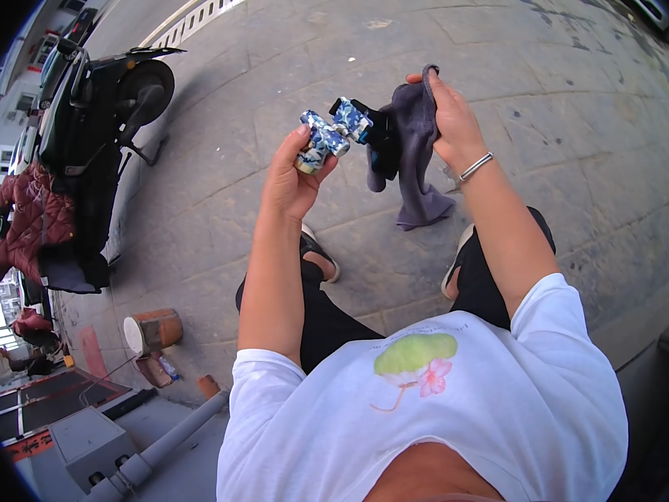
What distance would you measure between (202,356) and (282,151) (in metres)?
1.10

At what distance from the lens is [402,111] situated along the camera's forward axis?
0.28 m

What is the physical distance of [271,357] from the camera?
0.31 m

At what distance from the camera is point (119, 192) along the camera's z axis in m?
1.21

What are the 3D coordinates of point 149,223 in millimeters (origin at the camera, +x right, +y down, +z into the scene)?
(-963, -144, 1083)

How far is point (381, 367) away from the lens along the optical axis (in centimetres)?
27.9

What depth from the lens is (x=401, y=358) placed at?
0.28 m

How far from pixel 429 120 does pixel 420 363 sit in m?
0.29

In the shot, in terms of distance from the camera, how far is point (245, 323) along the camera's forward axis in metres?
0.32

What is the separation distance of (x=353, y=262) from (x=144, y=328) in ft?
2.91

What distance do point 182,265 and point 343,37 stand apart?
4.028ft

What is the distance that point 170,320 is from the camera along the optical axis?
951 millimetres

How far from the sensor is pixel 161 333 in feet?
2.92

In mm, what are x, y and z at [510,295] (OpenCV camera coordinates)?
(234, 59, 283)

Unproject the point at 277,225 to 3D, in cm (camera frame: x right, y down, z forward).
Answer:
(-6.7, -2.9, 29.6)

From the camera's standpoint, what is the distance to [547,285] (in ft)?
0.75

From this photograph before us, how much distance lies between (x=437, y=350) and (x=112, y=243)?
1.81 m

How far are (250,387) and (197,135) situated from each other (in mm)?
1158
